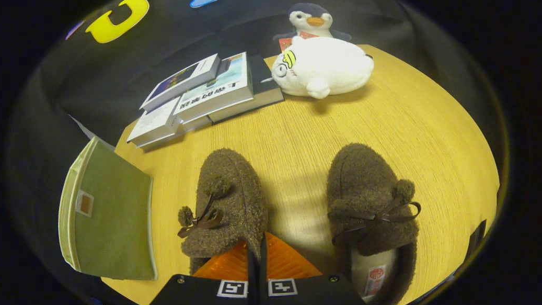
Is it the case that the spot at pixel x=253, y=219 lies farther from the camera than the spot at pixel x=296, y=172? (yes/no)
no
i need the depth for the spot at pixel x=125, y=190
~21.7cm
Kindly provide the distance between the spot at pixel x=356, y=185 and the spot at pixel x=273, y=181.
~12.4cm
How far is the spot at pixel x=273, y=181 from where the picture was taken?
~23.8cm
